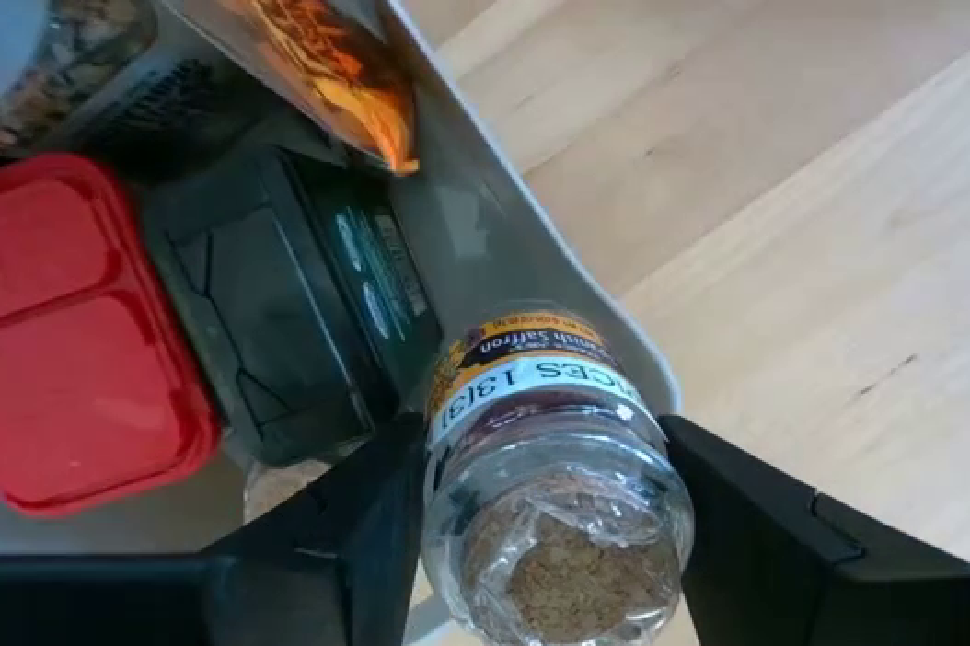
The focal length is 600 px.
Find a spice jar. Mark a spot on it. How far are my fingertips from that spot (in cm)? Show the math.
Where the fingertips would meet: at (539, 441), depth: about 11.0 cm
Spice jar: at (558, 503), depth: about 7.6 cm
Ahead = object depth - fingertip depth = 7.6 - 11.0 = -3.4 cm
Right of the fingertips: about -0.1 cm
Down from the fingertips: about 0.2 cm
Straight-line distance = sqrt(ahead^2 + right^2 + down^2) = sqrt((-3.4)^2 + (-0.1)^2 + 0.2^2) = 3.4 cm
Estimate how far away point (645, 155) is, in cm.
18.5
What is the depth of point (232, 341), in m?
0.113
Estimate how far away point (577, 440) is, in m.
0.081
